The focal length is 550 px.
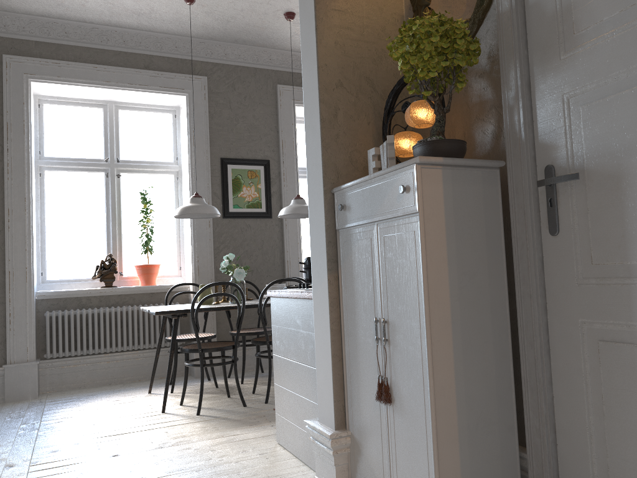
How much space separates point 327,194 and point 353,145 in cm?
25

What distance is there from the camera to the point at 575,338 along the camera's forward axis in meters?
1.70

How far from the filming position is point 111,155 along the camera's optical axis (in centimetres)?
548

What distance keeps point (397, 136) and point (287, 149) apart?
3.76 metres

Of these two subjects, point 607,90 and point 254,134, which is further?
point 254,134

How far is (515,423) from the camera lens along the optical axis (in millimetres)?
1849

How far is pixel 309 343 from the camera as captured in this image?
2.63 m

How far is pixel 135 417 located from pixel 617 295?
3353 mm

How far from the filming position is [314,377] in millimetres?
2588

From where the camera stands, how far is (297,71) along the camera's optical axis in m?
6.03

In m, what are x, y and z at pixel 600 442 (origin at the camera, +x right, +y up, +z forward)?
(0.77, -0.60, 1.64)

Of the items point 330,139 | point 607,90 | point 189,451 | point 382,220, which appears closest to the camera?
point 607,90

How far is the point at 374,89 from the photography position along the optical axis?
8.11ft

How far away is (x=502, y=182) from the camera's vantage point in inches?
79.2

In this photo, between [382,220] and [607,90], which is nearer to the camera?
[607,90]

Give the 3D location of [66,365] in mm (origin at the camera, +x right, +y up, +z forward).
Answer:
(-2504, -1145, 5008)

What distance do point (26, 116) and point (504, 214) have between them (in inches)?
177

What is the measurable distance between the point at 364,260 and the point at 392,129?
713mm

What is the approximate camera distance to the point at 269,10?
16.2 ft

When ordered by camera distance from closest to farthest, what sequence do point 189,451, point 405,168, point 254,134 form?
point 405,168
point 189,451
point 254,134

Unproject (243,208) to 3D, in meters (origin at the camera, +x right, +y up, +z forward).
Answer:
(-1.01, 0.32, 5.64)

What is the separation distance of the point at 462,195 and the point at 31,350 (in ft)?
14.3

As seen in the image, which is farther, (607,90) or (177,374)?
(177,374)
